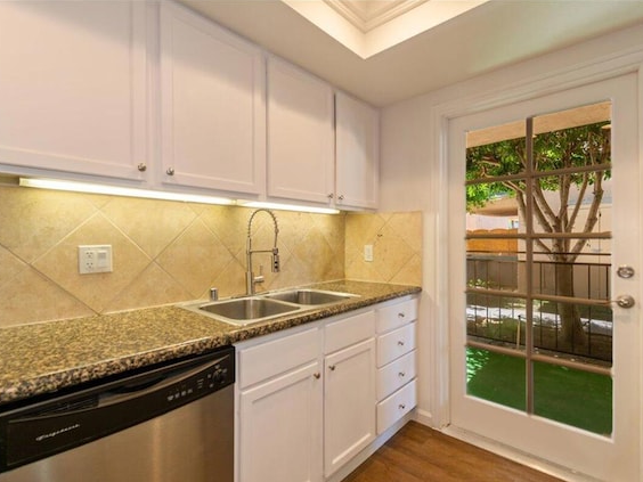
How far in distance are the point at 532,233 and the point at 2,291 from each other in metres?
2.48

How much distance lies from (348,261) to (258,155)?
1.24 meters

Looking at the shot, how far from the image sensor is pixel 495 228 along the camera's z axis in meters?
2.07

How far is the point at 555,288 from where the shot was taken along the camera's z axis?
1.87m

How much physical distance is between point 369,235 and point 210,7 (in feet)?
5.45

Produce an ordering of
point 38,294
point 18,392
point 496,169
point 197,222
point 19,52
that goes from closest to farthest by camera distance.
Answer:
1. point 18,392
2. point 19,52
3. point 38,294
4. point 197,222
5. point 496,169

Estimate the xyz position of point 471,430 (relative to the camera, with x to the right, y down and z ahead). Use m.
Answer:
(0.94, 1.19, 2.11)

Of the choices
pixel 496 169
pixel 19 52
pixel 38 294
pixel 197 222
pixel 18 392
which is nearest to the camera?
pixel 18 392

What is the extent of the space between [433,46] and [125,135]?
4.94ft

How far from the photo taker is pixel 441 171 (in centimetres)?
219

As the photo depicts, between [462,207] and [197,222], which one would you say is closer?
[197,222]

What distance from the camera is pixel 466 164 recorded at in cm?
218

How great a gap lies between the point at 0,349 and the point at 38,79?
82 centimetres

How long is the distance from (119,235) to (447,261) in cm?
190

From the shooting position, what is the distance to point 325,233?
7.98 feet

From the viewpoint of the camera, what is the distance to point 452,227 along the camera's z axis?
2209 mm

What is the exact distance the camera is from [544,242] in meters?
1.90

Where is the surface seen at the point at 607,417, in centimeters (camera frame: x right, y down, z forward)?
(144, 89, 172)

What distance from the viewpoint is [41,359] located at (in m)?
0.86

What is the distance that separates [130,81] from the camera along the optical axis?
1196 millimetres

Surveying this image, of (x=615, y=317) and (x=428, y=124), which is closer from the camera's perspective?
(x=615, y=317)

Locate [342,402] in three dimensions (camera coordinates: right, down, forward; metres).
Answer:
(0.10, 0.80, 1.64)

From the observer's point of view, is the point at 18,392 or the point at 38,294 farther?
the point at 38,294
